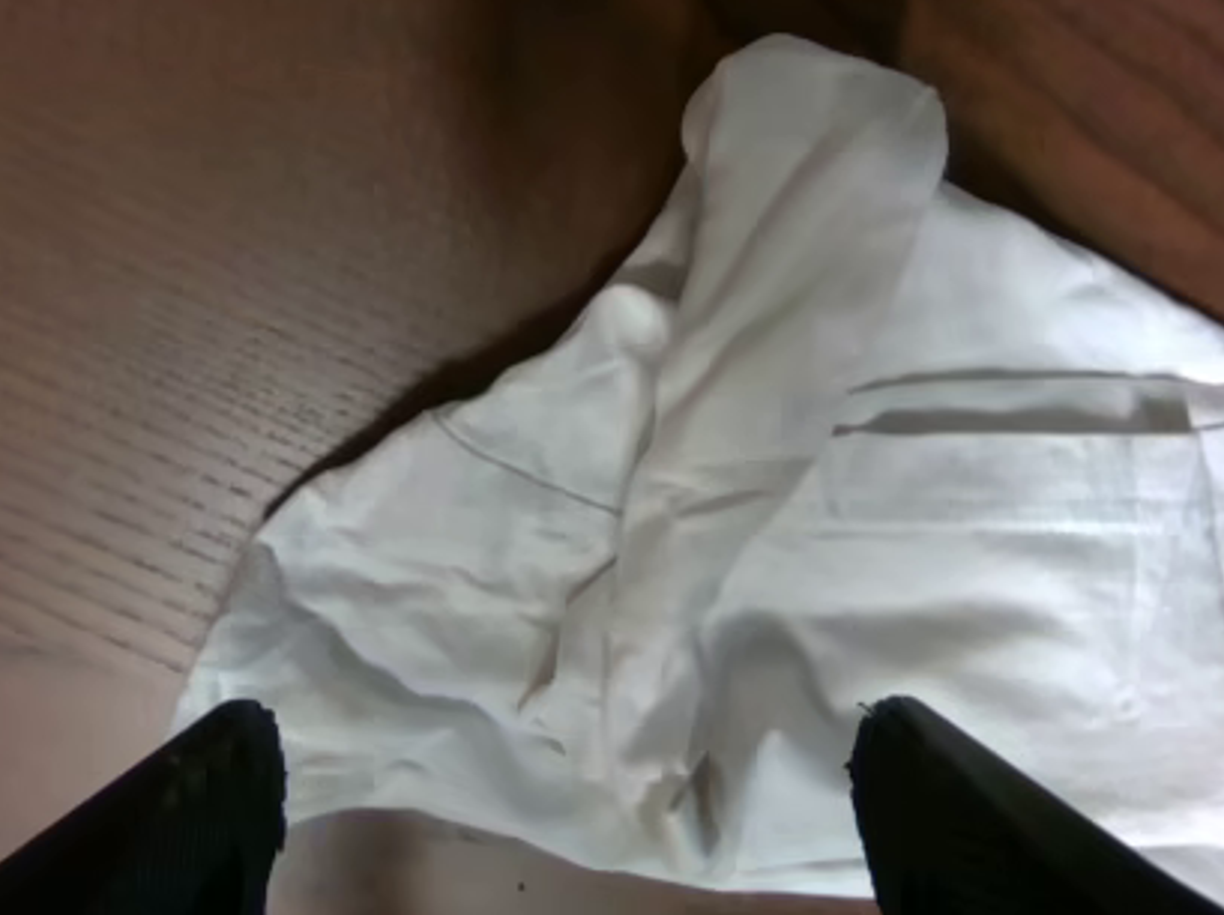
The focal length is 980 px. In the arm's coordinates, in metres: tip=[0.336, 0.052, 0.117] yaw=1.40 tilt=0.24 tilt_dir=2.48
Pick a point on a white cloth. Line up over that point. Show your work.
White cloth: pixel (881, 464)
Going straight down, the gripper lands at: (506, 439)
Offset right in the image ≈ 0.080 m
Offset up in the image ≈ -0.006 m
Image right, in the arm's axes = (cos(yaw), sin(yaw)) = (cos(1.40), sin(1.40)) = (0.170, 0.985)
Image up, in the arm's axes = (-sin(yaw), cos(yaw)) = (-0.985, 0.170)
Move = offset right × image right + offset up × image up = 0.080 × (0.170, 0.985) + (-0.006) × (-0.985, 0.170) = (0.020, 0.078) m
Target = tip + move = (0.336, 0.052) + (0.020, 0.078) = (0.356, 0.130) m
Length of the move = √(0.020² + 0.078²) = 0.081 m
Already lined up (within 0.02 m)? 0.081 ≥ 0.02, so no
